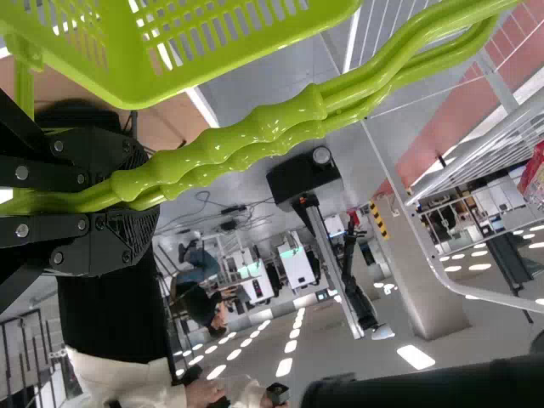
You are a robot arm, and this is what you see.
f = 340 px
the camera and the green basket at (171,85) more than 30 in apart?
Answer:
No
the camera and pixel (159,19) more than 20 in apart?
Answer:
No
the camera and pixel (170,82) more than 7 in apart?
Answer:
Yes
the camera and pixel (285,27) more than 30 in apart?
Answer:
No
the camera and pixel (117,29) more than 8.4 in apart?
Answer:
Yes
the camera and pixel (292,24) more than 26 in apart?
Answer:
No
